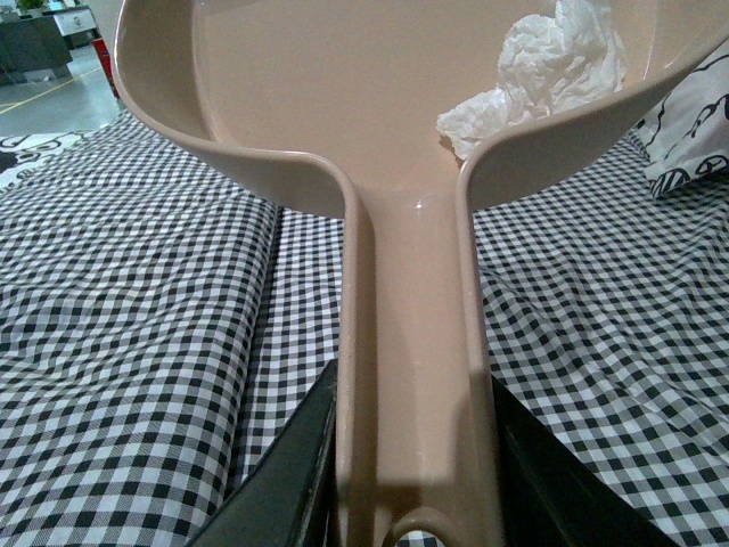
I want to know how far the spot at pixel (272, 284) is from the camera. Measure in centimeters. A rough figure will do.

It's roughly 65 cm from the lens.

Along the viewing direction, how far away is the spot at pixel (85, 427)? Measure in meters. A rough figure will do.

About 0.37 m.

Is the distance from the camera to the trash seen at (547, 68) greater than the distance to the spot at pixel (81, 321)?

no

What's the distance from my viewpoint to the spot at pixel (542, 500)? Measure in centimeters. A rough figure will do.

The spot at pixel (542, 500) sits about 7 cm away.

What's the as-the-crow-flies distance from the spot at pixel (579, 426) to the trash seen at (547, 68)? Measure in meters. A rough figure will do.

My estimate is 0.35 m.

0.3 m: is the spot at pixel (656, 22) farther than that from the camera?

no

